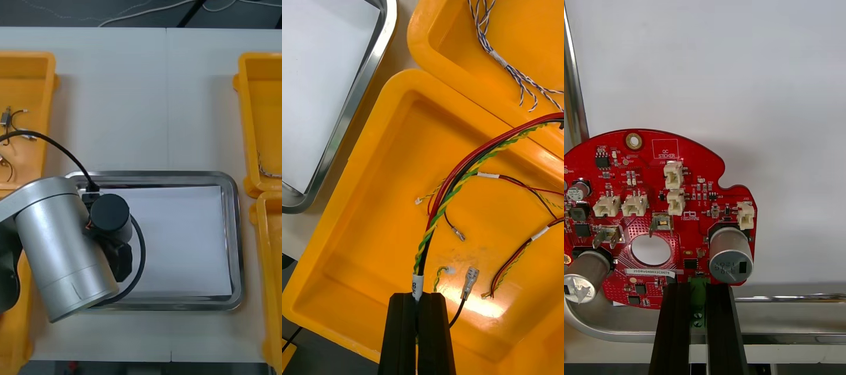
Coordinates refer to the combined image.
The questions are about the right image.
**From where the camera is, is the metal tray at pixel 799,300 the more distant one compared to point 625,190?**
yes

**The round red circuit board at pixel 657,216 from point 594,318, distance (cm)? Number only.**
11.2

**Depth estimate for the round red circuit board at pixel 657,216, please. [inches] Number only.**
3.7

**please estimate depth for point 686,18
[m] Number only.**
0.108

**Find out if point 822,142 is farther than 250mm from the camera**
no

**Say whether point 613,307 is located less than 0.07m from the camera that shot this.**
no

